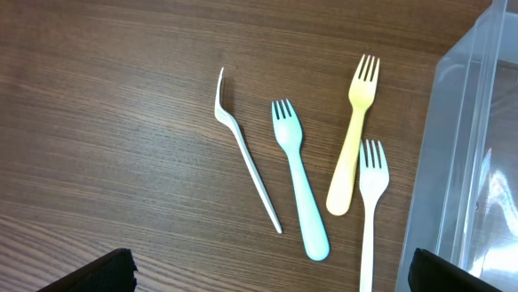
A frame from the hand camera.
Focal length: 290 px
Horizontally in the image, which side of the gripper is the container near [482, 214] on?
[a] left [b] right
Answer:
b
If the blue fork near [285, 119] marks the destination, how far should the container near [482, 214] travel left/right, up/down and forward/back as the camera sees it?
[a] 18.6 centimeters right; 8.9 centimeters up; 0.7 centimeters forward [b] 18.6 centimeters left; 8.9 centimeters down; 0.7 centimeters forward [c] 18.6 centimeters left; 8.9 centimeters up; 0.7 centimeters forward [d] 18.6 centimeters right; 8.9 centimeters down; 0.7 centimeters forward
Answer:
c
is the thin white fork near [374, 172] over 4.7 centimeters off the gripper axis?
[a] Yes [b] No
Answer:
a
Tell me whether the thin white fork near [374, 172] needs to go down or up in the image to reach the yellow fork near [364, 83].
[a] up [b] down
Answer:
a
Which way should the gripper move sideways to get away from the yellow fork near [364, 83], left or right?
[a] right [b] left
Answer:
b
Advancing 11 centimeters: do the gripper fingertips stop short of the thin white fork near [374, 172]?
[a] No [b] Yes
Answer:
b
